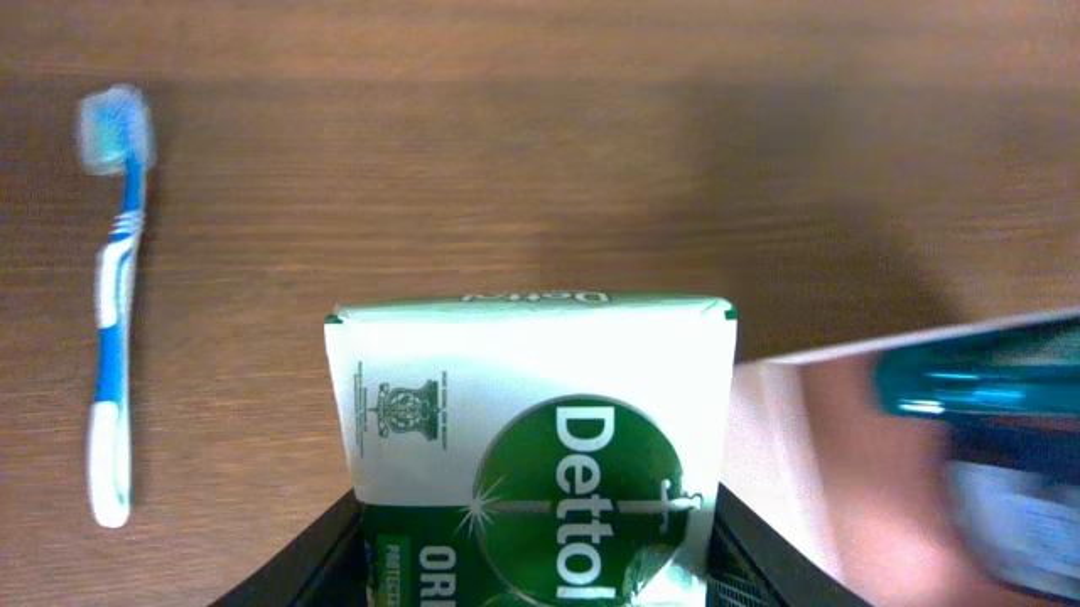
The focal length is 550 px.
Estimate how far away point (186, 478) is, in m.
0.23
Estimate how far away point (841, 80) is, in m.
0.33
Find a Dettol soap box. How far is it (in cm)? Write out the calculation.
Location: (532, 420)
Edge pixels: (345, 449), (723, 449)
Span in the image = 723 − 345 = 378 px
Real span ≈ 5.0 cm
Depth = focal length × real span ÷ span in the image = 550 × 5.0 ÷ 378 = 7.3 cm
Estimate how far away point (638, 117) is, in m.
0.30
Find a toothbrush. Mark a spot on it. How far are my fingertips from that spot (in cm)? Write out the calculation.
Where the fingertips would meet: pixel (536, 498), depth ≈ 9.5 cm
Toothbrush: pixel (115, 304), depth ≈ 23.0 cm
Ahead = object depth − fingertip depth = 23.0 − 9.5 = 13.5 cm
Right of the fingertips ≈ -18.0 cm
Down from the fingertips ≈ -3.4 cm
Total distance = √(ahead² + right² + down²) = √(13.5² + (-18.0)² + (-3.4)²) = 22.8 cm
